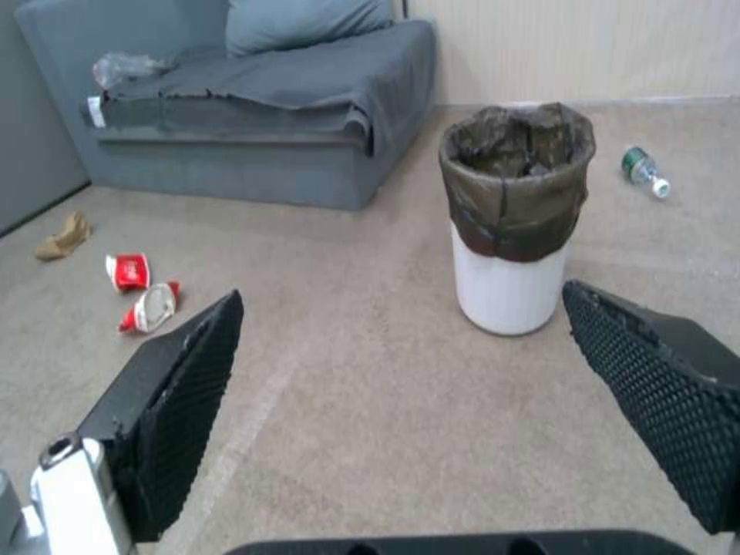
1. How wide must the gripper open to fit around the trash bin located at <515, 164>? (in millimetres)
203 millimetres
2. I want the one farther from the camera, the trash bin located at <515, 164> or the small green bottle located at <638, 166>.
the small green bottle
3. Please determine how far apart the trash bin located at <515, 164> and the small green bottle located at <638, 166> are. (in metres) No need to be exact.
0.47 metres
